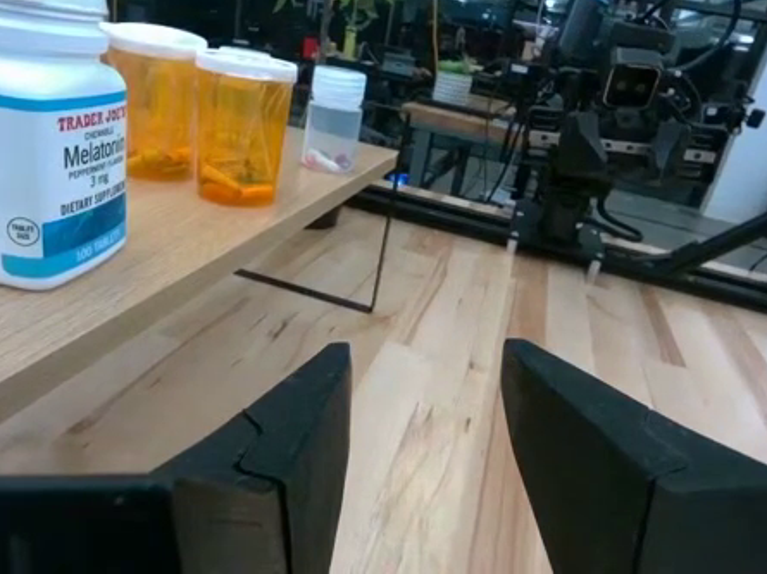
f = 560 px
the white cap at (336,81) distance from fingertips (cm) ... 27.9
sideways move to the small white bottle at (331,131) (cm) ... left: 3.9
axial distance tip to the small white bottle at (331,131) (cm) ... 27.7
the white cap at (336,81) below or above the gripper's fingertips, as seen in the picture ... above
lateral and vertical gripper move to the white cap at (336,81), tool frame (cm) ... left: 3.5, up: 4.7
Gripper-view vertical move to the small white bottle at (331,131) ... up
